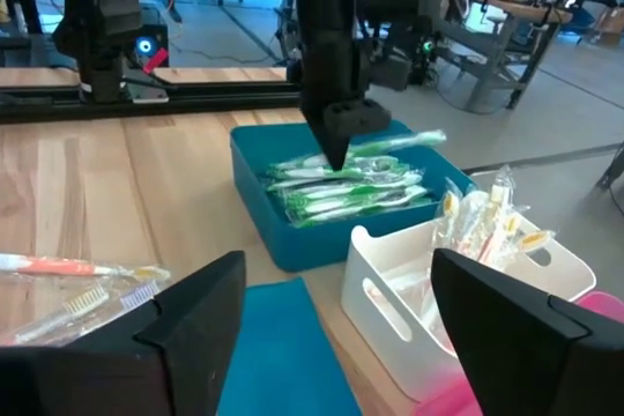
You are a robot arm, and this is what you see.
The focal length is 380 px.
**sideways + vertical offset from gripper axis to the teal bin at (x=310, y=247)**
The gripper should go 0.5 in to the left and 4.2 in down.

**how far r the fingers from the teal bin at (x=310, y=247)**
About 9.7 in straight-line.

